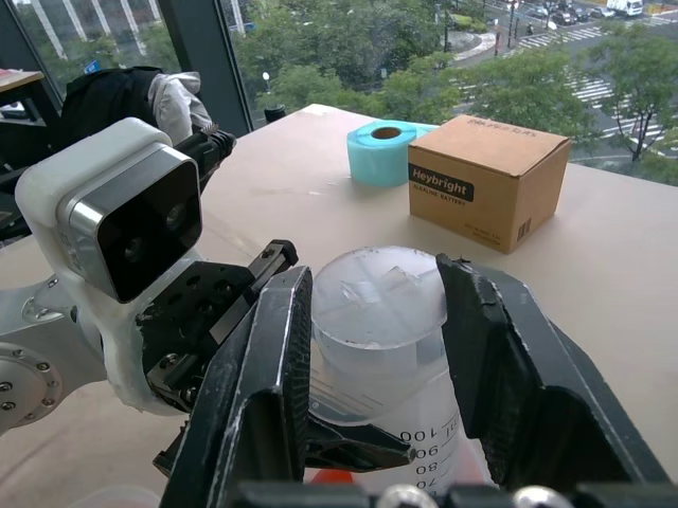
nearer the camera, the spot at (35, 416) or the spot at (162, 362): the spot at (162, 362)
Distance (the spot at (35, 416), the spot at (399, 369)): 20.1cm
point-to-point distance the spot at (101, 311)–the spot at (162, 362): 2.8cm
d(the spot at (89, 373), the spot at (32, 289)): 5.0cm
the spot at (101, 311) depth: 14.5cm
camera depth of the spot at (89, 373): 20.2cm
depth at the spot at (458, 165): 39.1cm
